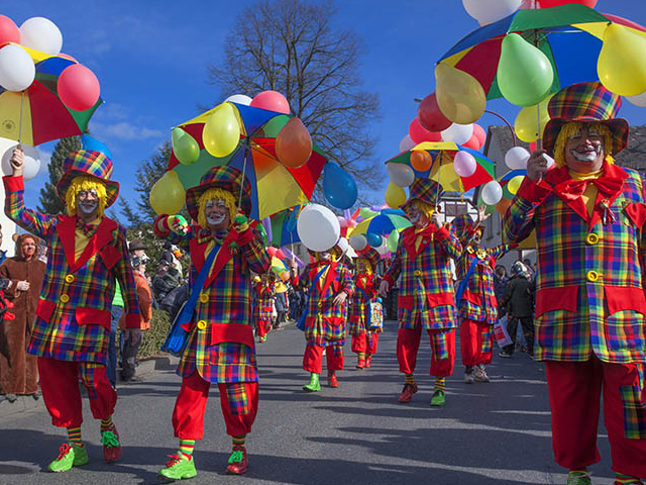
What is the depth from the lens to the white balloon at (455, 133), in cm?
656.2
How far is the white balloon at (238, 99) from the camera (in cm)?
495.1
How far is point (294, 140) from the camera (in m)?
4.188
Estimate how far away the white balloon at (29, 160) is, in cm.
533.6
